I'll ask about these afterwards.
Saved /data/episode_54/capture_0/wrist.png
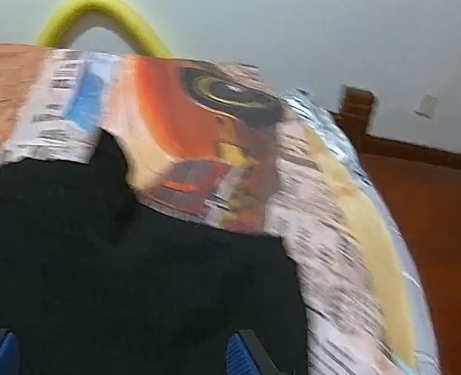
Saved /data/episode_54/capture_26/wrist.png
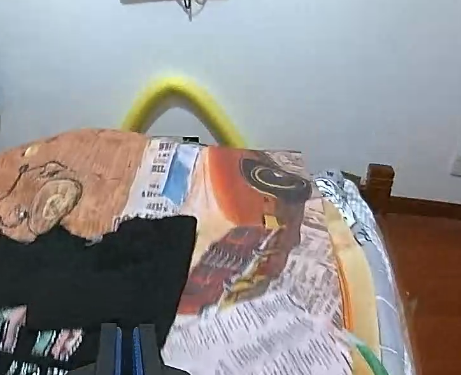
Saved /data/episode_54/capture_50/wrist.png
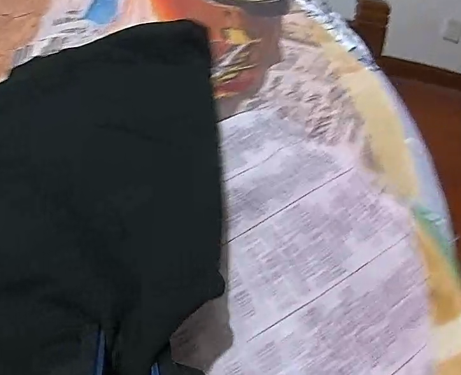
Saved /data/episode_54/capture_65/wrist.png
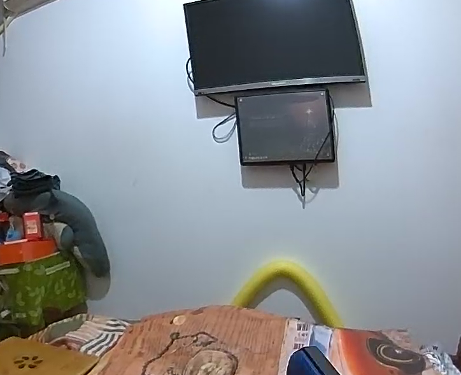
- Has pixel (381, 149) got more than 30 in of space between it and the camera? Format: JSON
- {"result": true}
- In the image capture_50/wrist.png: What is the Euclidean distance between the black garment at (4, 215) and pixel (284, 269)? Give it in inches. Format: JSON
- {"result_in": 5.2}
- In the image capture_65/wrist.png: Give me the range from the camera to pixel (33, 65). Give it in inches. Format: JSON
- {"result_in": 76.7}
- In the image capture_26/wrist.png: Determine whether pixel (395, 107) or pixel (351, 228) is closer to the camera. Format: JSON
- {"result": "pixel (351, 228)"}
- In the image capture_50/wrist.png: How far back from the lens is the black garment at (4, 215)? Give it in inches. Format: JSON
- {"result_in": 6.4}
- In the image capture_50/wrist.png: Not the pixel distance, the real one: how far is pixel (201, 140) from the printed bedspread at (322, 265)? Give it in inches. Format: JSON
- {"result_in": 3.4}
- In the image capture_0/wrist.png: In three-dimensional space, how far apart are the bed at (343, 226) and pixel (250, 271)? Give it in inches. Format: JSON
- {"result_in": 4.7}
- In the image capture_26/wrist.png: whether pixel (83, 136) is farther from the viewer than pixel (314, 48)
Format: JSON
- {"result": false}
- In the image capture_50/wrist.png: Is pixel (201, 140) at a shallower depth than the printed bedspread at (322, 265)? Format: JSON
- {"result": false}
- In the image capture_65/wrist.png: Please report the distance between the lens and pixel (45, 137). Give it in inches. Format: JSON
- {"result_in": 76.8}
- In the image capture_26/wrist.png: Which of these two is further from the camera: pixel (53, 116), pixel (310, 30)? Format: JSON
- {"result": "pixel (53, 116)"}
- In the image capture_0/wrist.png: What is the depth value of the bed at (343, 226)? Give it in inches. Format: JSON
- {"result_in": 12.8}
